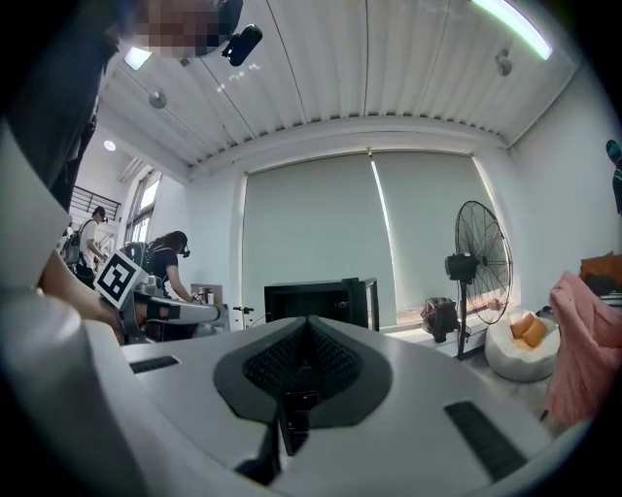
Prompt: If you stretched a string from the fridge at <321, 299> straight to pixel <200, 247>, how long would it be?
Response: Around 185.7 cm.

